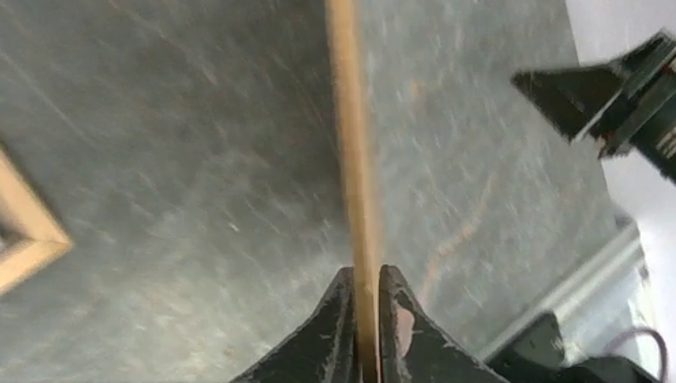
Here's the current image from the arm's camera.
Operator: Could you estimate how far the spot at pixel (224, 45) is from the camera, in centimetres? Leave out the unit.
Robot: 43.0
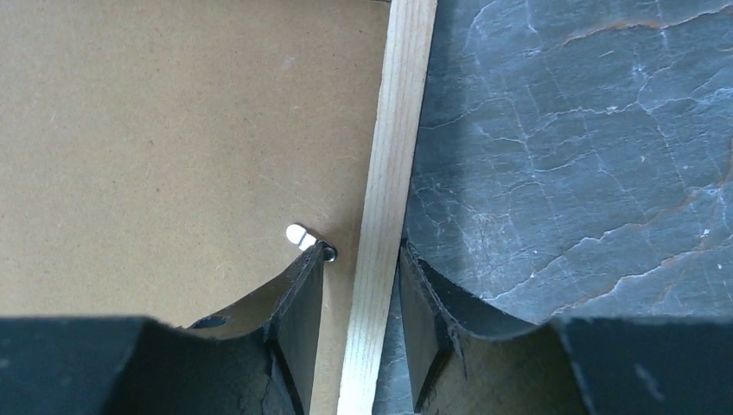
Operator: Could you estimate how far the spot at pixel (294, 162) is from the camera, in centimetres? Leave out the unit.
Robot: 15.3
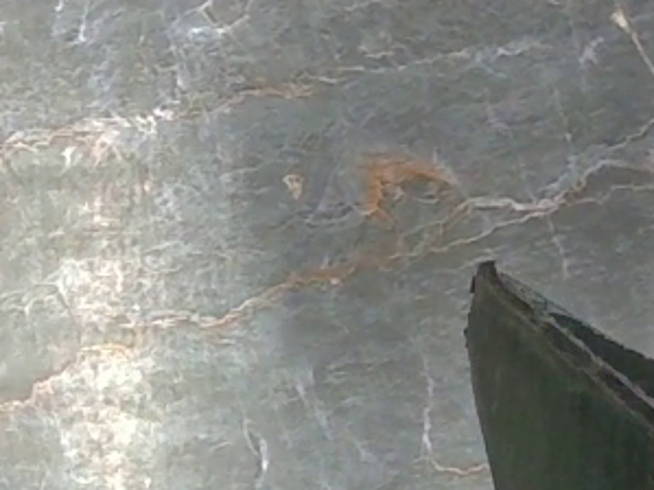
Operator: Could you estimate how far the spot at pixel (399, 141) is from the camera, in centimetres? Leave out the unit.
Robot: 19.8
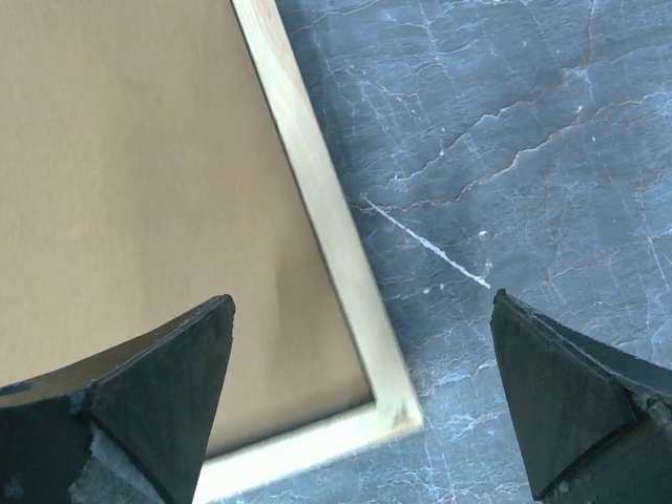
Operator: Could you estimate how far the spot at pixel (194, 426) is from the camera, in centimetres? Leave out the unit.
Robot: 11.7
